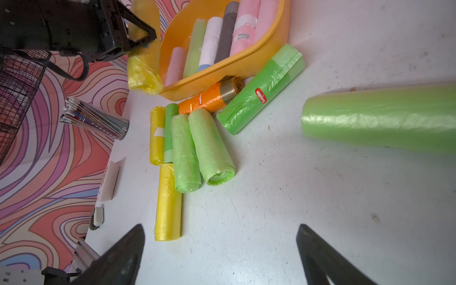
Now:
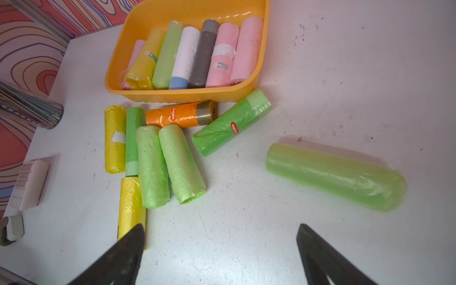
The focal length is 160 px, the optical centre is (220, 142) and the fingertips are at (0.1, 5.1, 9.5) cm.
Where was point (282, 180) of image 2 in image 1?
[330, 146]
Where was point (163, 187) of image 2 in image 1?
[193, 169]
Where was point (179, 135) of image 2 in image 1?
[206, 117]
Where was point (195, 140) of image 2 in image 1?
[219, 116]
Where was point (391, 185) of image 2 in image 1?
out of view
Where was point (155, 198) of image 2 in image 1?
[185, 180]
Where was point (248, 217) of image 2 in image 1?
[287, 198]
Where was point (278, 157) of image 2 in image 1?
[316, 111]
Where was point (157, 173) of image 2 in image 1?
[187, 156]
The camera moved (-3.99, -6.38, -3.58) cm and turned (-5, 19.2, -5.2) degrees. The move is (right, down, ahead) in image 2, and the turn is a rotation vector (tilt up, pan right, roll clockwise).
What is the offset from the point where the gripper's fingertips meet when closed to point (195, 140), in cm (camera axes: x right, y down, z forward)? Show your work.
In image 1: (219, 116)
Lens distortion: small
Corrected for the turn = (219, 116) rotated by (5, -19.2, 5.2) degrees = (166, 97)
Parallax in y = 97 − 140 = -43 px
Pixels from centre = 97 − 142 = -45 px
Depth = (focal length × move down − pixels from centre × move ahead) ÷ parallax = (160 × (-6.38) − (-45) × (-3.58)) ÷ (-43) = (-1020.8 − 161.1) ÷ (-43) = -1181.9 ÷ (-43) = 27.5 cm
Right of the camera = (x − centre x) × depth ÷ focal length = (195 − 220) × 27.5 ÷ 160 = -4.3 cm
Down from the camera = (y − centre y) × depth ÷ focal length = (140 − 142) × 27.5 ÷ 160 = -0.3 cm
From the fingertips = (right, down, depth) − fingertips = (-4.3, -0.3, 27.5) − (0.1, 5.1, 9.5) = (-4.4, -5.4, 18.0) cm
Is that point where the fingertips would close? no
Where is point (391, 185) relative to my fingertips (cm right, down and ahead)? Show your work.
In image 1: out of view, so can't triangulate
Depth ≈ 18.9 cm
Right of the camera ≈ 20.3 cm
Down from the camera ≈ 4.8 cm
From the fingertips = (right, down, depth) − fingertips = (20.3, 4.8, 18.9) − (0.1, 5.1, 9.5) = (20.2, -0.3, 9.4) cm
Is that point where the fingertips would close? no
